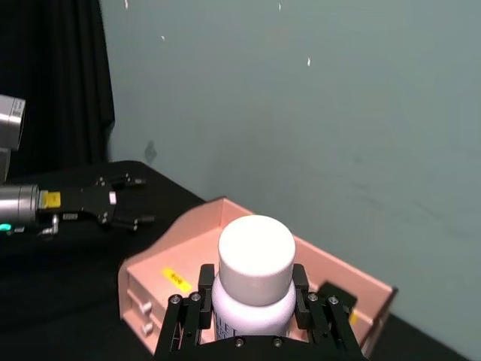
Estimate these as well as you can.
Please work out how wide the cap at pixel (256,244) is. Measure in centimetres. Just the number.
3.1
Guess how far the cap at pixel (256,244) is from the lens. Measure in centimetres. Just the number.
12.9
